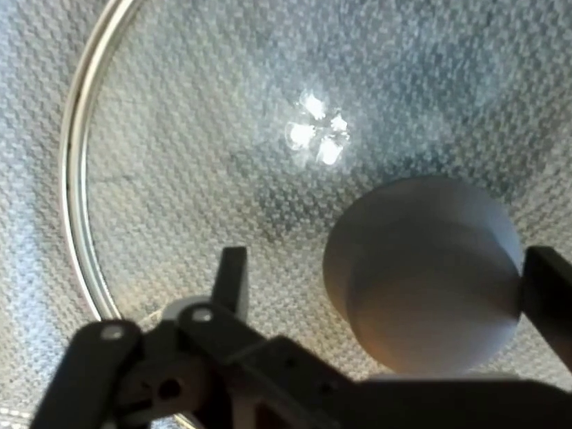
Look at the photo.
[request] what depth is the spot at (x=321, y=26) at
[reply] approximately 171 mm
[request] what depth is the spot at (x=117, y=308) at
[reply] approximately 222 mm
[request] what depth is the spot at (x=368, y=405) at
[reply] approximately 79 mm
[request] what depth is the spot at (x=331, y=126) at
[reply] approximately 184 mm
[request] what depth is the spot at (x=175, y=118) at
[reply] approximately 186 mm
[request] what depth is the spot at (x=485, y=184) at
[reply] approximately 186 mm
